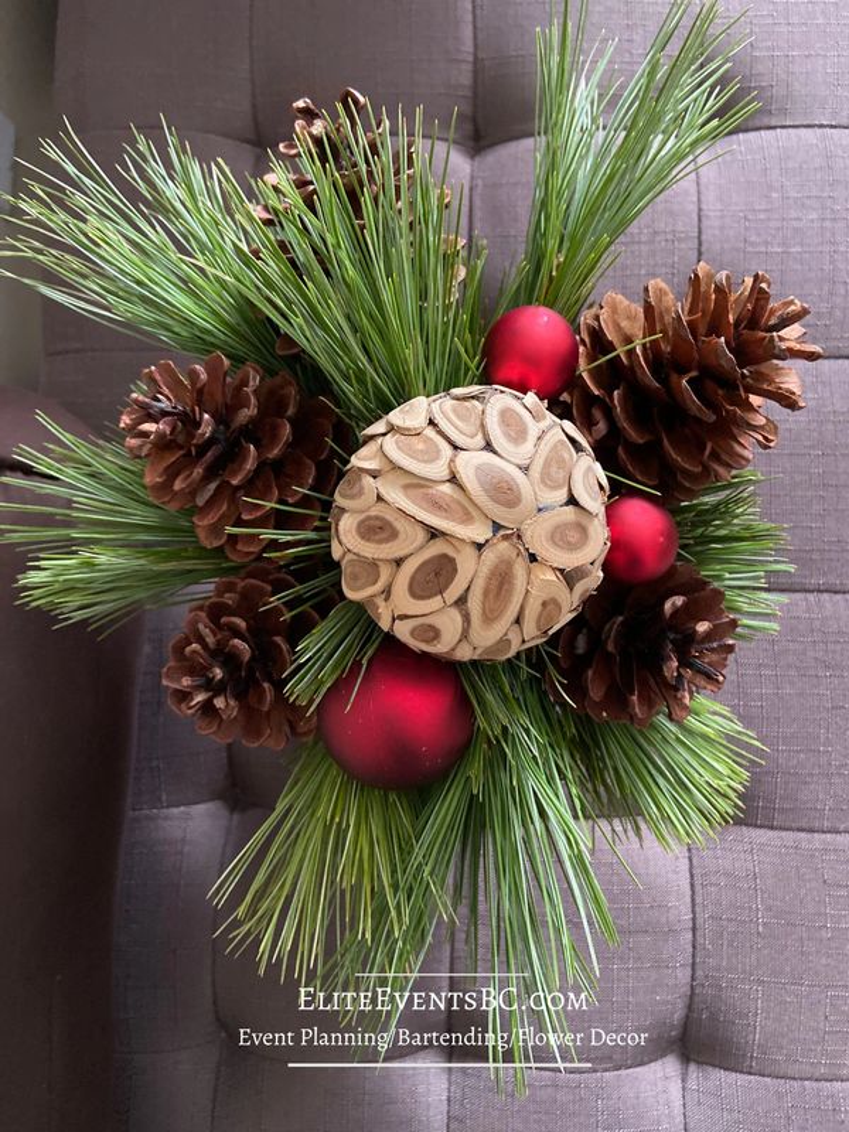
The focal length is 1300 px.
Question: How wide is the brown pine cone at 688,379, for grasping purposes, in inches? Digits only.
Answer: 3.3

Question: Estimate how far the red ornament ball at 396,719 lies from the brown pine cone at 688,379 in the physical scene. (in inches) Digits only.
Answer: 6.6

Question: Is the wood slice ball at 470,524's width bigger than 7 in?
Answer: no

Question: What does the red ornament ball at 396,719 measure across, in inches? Digits only.
Answer: 2.3

